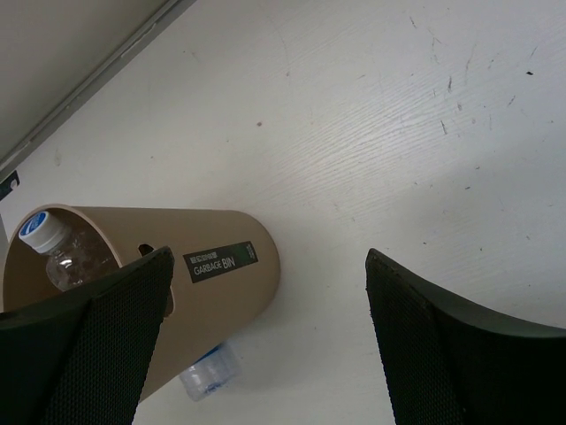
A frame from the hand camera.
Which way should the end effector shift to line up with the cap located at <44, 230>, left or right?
Looks like left.
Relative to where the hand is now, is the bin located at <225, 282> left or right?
Going by the photo, left.
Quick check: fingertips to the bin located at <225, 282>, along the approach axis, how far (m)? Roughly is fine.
About 0.09 m.
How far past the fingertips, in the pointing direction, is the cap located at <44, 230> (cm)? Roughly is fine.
9 cm forward.
